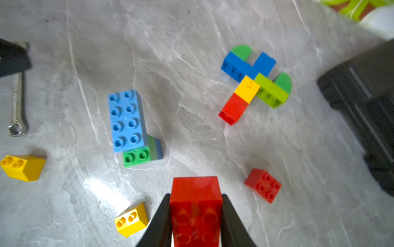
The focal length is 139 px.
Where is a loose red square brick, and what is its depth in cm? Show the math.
Pixel: (263, 184)
Endpoints: (256, 192), (270, 175)
Size in pixels = sqrt((270 - 256)^2 + (192 - 175)^2) = 22 px
True size ≈ 3.2 cm
Depth = focal length * true size / size in pixels = 139 * 3.2 / 22 = 20.2 cm
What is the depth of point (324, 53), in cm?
30.3
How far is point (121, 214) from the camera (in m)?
0.205
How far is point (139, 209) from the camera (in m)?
0.208
